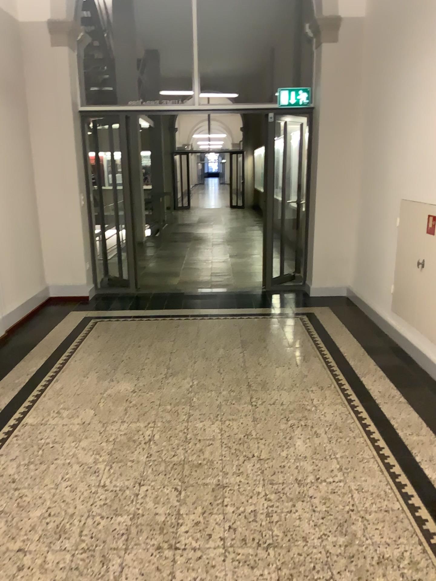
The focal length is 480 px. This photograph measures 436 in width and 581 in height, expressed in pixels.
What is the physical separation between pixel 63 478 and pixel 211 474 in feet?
2.39

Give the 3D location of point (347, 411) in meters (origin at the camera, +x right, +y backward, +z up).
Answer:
(0.82, -3.01, -0.80)

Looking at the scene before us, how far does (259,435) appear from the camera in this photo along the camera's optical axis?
2.75 meters

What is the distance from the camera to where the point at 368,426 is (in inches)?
111

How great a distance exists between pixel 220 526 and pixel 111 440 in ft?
2.97

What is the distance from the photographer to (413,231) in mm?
3914

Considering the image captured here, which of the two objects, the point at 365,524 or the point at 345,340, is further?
the point at 345,340

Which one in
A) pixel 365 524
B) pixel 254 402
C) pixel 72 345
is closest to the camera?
pixel 365 524

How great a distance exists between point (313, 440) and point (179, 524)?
3.13 ft

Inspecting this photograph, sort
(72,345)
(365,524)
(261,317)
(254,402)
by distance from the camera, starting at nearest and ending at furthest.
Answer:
(365,524), (254,402), (72,345), (261,317)

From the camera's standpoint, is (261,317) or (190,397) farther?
(261,317)

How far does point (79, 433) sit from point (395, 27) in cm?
405

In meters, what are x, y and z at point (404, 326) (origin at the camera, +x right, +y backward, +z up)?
(1.58, -4.05, -0.36)

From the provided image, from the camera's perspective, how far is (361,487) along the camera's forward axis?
228 cm

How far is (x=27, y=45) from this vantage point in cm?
487

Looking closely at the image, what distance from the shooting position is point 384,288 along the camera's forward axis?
435 centimetres

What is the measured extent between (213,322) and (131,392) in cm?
157

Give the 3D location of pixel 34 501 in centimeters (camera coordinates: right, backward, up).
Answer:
(-84, -221, -100)

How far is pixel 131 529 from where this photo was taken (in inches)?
80.3

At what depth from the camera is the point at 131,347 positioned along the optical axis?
4.09 meters

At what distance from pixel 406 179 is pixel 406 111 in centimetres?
54

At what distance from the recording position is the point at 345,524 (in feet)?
6.73
